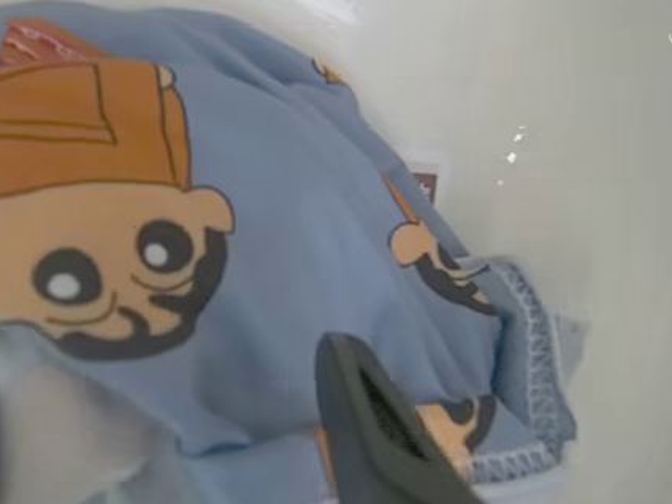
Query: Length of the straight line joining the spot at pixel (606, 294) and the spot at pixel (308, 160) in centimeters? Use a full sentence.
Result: The distance separating the spot at pixel (606, 294) and the spot at pixel (308, 160) is roughly 10.1 cm.
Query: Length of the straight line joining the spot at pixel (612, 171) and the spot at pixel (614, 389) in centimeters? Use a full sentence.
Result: The distance separating the spot at pixel (612, 171) and the spot at pixel (614, 389) is roughly 5.1 cm.
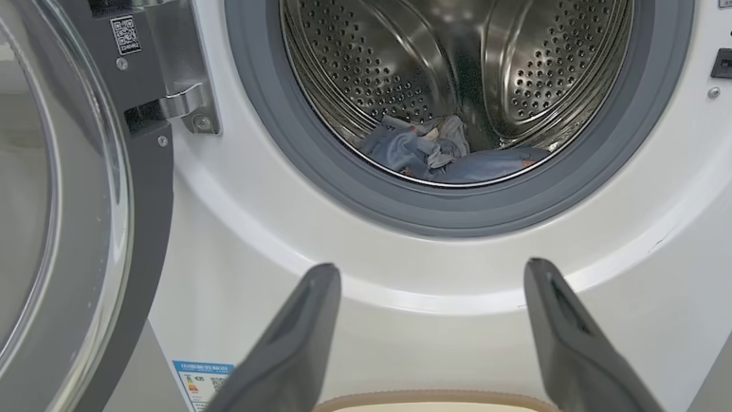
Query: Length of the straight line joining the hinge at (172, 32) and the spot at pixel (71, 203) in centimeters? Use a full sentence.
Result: The distance separating the hinge at (172, 32) and the spot at pixel (71, 203) is roughly 13.7 cm.
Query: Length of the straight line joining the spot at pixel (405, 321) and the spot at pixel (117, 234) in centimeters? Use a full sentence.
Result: The distance separating the spot at pixel (405, 321) and the spot at pixel (117, 234) is roughly 27.1 cm.
